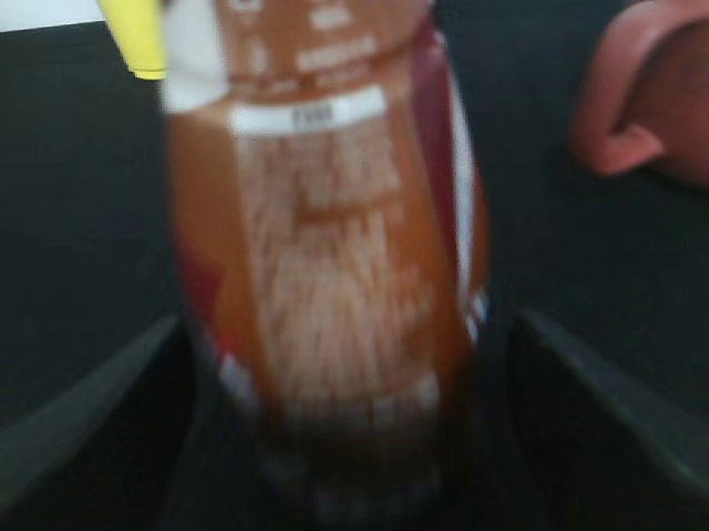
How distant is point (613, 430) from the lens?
0.256ft

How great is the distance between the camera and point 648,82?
17.4 cm

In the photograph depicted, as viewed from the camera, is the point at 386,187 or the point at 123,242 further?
the point at 123,242

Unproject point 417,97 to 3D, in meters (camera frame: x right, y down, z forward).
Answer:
(0.007, -0.018, 0.066)

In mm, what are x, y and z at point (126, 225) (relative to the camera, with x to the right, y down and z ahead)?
(-82, -7, 195)

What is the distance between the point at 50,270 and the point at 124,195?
40mm

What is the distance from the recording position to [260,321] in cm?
7.9

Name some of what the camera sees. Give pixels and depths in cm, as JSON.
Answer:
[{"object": "reddish mug", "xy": [654, 100], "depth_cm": 17.5}, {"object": "coffee", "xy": [334, 221], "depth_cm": 7.0}]

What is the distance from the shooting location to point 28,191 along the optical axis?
21.5 cm

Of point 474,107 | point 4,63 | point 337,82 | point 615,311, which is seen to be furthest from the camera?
point 4,63

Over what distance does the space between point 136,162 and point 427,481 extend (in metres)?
0.174

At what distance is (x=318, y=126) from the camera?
0.064m

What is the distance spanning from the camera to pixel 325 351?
7.9 centimetres

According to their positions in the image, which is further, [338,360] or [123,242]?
[123,242]

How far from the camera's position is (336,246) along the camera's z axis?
0.071 meters

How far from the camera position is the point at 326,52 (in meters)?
0.060

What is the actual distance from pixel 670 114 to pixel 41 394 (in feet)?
0.666
